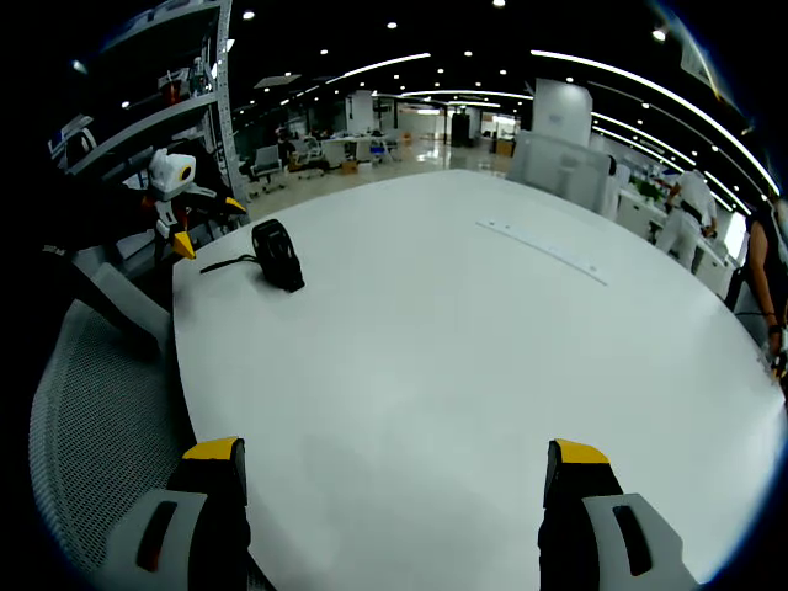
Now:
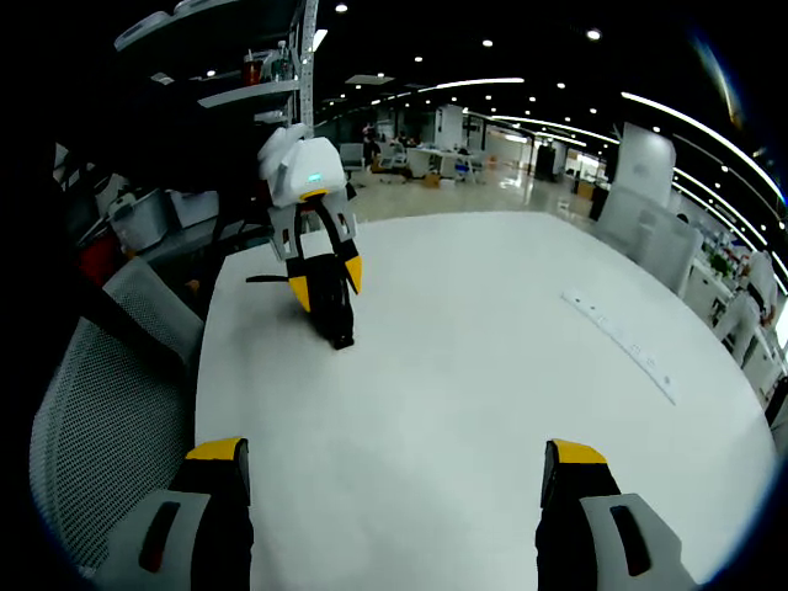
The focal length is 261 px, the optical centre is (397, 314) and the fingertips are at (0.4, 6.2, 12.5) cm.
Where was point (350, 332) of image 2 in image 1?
[301, 279]
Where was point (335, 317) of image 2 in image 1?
[285, 267]
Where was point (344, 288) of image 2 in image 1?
[288, 240]
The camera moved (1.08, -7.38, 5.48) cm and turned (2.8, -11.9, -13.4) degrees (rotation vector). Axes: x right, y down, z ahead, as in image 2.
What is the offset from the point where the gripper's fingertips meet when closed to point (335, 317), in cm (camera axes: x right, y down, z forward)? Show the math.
Same point in image 1: (285, 267)
Lens distortion: too large to triangulate
Depth ≈ 29.8 cm
Right of the camera = (x - centre x) · depth / focal length = (335 - 397) · 29.8 / 261 = -7.1 cm
Down from the camera = (y - centre y) · depth / focal length = (317 - 314) · 29.8 / 261 = 0.3 cm
From the fingertips = (right, down, depth) - fingertips = (-7.1, 0.3, 29.8) - (0.4, 6.2, 12.5) = (-7.5, -5.9, 17.3) cm
Would closing now pinch that exact spot? no
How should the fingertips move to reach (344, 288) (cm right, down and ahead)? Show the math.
Same point in image 1: (288, 240)
Lens distortion: too large to triangulate
Depth ≈ 29.6 cm
Right of the camera ≈ -6.2 cm
Down from the camera ≈ -3.0 cm
From the fingertips = (right, down, depth) - fingertips = (-6.2, -3.0, 29.6) - (0.4, 6.2, 12.5) = (-6.6, -9.2, 17.1) cm
Would closing now pinch that exact spot? no
